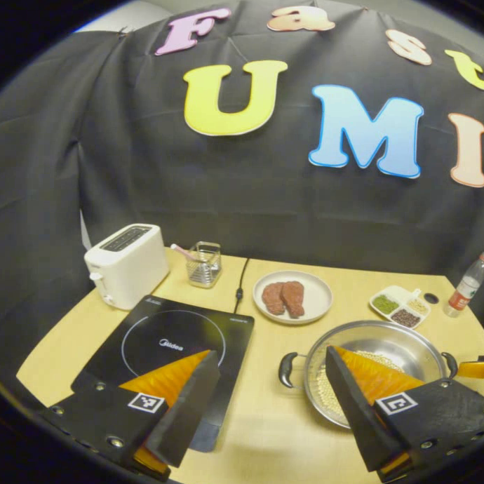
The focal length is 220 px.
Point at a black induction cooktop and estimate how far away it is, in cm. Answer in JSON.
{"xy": [170, 330], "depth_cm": 40.8}
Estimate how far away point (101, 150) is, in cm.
63.8
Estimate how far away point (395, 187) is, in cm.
65.7
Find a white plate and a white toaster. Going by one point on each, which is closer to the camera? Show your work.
White plate: pixel (316, 297), depth ≈ 62.4 cm
White toaster: pixel (125, 259), depth ≈ 46.2 cm
Compare the depths: 46.2 < 62.4
Answer: white toaster
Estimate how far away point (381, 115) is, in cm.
54.9
